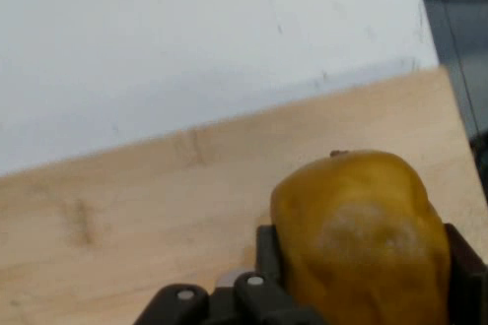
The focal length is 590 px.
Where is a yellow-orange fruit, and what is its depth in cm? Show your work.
Position in the image: (363, 248)
Edge pixels: (283, 256), (448, 245)
Apparent size = √((448 − 283)² + (256 − 245)²) = 165 px
Actual size ≈ 4.5 cm
Distance from the camera = focal length × actual size ÷ apparent size = 590 × 4.5 ÷ 165 = 16.1 cm
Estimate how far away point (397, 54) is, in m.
0.31
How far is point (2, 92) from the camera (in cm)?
32.9
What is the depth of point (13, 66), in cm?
33.1
